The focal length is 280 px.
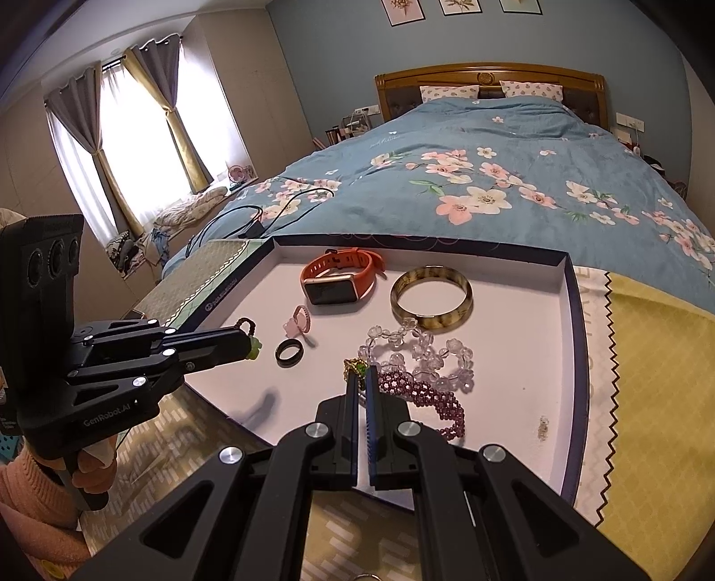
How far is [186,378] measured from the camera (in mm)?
212

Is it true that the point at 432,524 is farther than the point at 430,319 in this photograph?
No

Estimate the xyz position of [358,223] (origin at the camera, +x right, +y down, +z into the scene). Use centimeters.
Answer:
(-0.2, -15.1, 46.9)

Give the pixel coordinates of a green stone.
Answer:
[358,367]

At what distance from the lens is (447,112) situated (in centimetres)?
132.8

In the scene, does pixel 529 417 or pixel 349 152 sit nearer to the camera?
pixel 529 417

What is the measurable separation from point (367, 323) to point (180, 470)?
0.184 m

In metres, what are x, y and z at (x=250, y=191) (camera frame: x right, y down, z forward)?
(-0.453, -0.492, 1.002)

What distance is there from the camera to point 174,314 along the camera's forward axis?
0.301 metres

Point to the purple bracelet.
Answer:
(420,395)

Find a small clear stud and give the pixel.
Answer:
(542, 426)

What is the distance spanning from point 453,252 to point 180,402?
265mm

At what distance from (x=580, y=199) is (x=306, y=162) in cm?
111.6

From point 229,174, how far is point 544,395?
2.755 m

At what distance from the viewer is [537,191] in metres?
0.464

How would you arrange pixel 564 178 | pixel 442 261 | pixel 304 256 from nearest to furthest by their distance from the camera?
pixel 442 261
pixel 304 256
pixel 564 178

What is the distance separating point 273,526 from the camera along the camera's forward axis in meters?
0.042

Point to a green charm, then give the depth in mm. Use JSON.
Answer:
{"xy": [254, 348], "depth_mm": 160}

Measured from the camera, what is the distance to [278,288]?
0.274 meters

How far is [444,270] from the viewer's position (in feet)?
0.704

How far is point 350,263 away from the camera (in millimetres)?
259
